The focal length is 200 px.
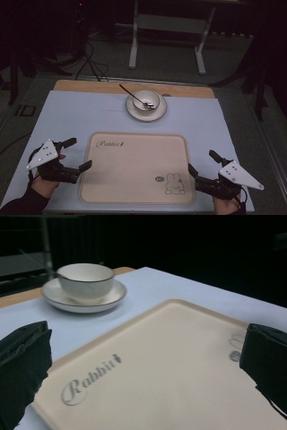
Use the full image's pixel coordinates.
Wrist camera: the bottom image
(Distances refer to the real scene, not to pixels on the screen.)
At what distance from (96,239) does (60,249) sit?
51.6 centimetres

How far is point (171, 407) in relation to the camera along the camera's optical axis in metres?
0.228

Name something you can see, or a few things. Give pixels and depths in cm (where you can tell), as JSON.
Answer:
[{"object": "cup", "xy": [86, 280]}, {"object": "tray", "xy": [170, 363], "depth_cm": 29.4}]

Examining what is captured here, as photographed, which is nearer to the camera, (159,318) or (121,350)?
(121,350)

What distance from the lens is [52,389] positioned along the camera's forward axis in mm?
222

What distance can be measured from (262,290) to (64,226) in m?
2.112

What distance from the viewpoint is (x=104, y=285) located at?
14.59 inches

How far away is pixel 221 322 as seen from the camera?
423 millimetres

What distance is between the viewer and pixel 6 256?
1467 millimetres

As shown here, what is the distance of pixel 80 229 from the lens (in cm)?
229.8

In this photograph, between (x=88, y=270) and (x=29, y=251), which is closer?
(x=88, y=270)

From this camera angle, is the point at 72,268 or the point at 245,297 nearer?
the point at 72,268

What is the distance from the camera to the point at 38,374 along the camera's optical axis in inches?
2.86

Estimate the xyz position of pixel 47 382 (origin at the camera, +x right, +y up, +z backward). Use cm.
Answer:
(-11.8, -7.4, -22.8)

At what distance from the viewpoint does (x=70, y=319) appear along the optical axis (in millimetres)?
364

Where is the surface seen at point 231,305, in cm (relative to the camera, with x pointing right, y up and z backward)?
(22.0, 4.2, -50.6)

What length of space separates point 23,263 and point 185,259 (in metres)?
1.356

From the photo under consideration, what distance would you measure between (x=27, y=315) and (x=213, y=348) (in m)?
0.346
